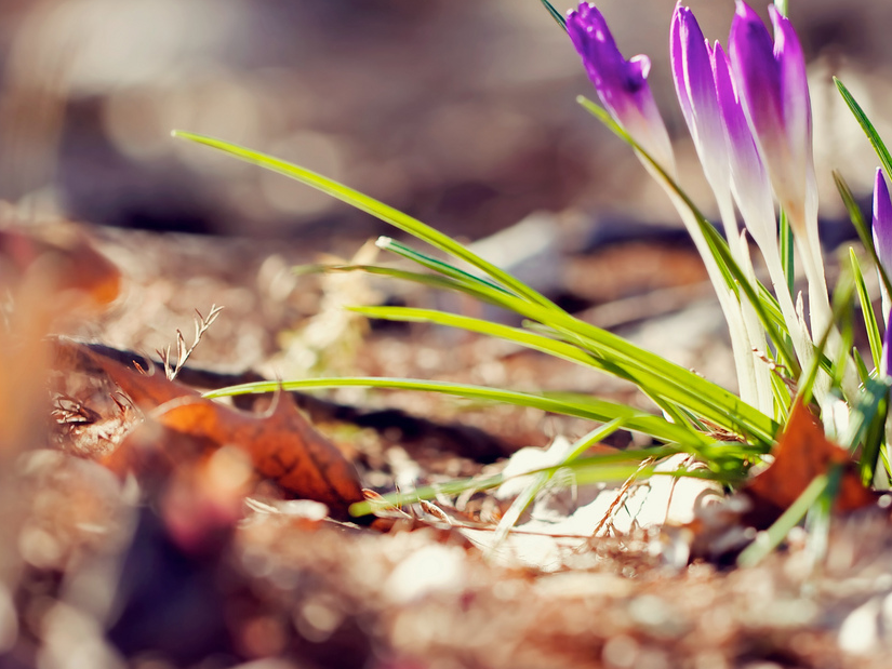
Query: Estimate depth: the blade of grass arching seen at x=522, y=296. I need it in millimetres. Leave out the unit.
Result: 362
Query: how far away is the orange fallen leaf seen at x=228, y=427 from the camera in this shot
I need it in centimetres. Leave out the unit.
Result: 36.9
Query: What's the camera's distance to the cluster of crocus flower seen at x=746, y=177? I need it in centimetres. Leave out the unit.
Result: 35.1
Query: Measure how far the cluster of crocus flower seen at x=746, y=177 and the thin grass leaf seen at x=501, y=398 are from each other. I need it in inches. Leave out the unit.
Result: 2.4
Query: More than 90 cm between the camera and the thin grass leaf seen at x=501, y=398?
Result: No
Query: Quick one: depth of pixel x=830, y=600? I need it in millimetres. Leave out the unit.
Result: 319
